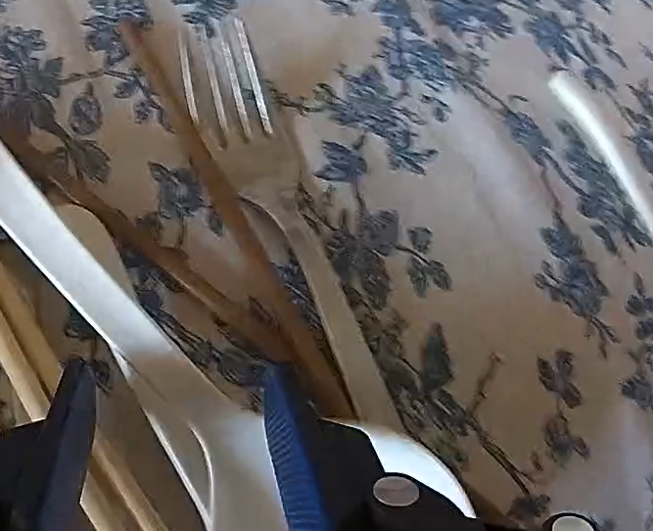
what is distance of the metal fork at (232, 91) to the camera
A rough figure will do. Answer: about 18cm
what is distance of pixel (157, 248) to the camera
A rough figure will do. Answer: about 15cm
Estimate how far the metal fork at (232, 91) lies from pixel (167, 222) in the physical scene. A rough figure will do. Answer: about 5cm
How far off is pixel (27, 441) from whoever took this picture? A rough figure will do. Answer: about 8cm
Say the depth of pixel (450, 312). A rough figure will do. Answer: about 17cm
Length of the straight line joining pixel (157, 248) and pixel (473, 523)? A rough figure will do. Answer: about 11cm
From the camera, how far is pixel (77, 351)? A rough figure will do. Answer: about 14cm
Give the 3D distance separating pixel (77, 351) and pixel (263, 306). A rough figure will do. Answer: about 5cm
